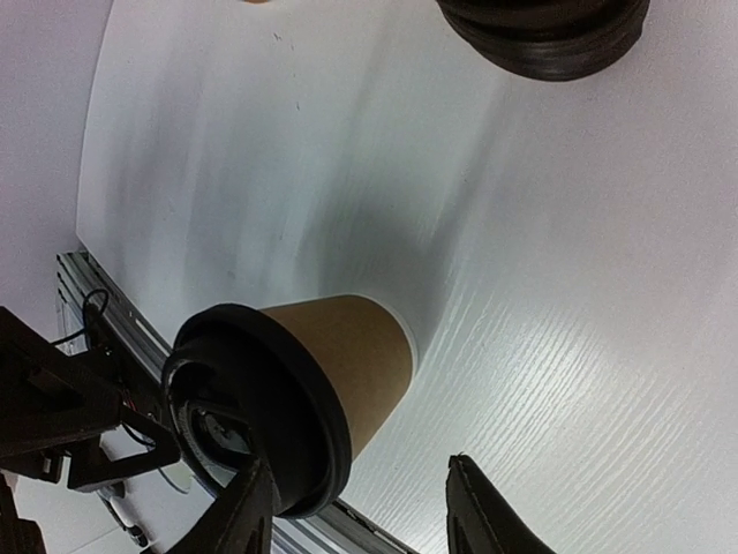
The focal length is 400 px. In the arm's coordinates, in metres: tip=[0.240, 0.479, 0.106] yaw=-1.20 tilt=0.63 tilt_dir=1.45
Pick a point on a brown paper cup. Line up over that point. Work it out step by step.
Brown paper cup: at (358, 341)
Going straight down, the gripper lands at: (479, 351)
Gap right in the image ≈ -0.036 m
Gap up in the image ≈ 0.014 m
Image right, in the arm's axes = (cos(yaw), sin(yaw)) = (cos(-1.20), sin(-1.20)) = (0.362, -0.932)
Image up, in the arm's axes = (-sin(yaw), cos(yaw)) = (0.932, 0.362)
Move = gap right × image right + gap up × image up = -0.036 × (0.362, -0.932) + 0.014 × (0.932, 0.362) = (0.000, 0.039) m
New position = tip + move = (0.240, 0.479) + (0.000, 0.039) = (0.240, 0.518) m
Distance to move = √(0.000² + 0.039²) = 0.039 m
Lined up already (within 0.02 m)? 0.039 ≥ 0.02, so no
